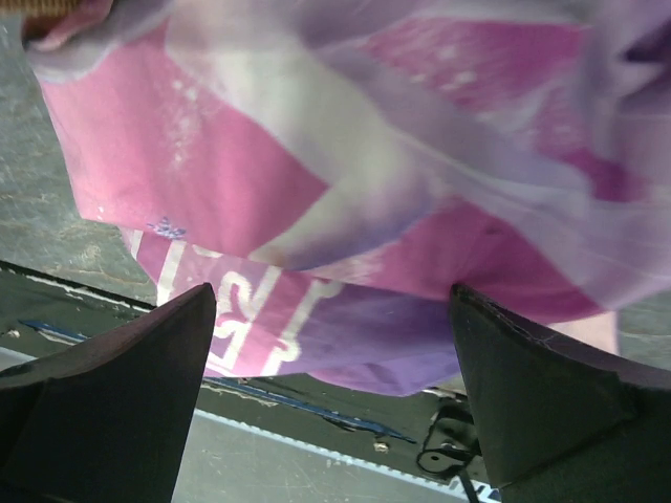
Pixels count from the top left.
How distant is the pink-purple patterned cloth at (327, 159) from the gripper fingertips, in m?
=> 0.053
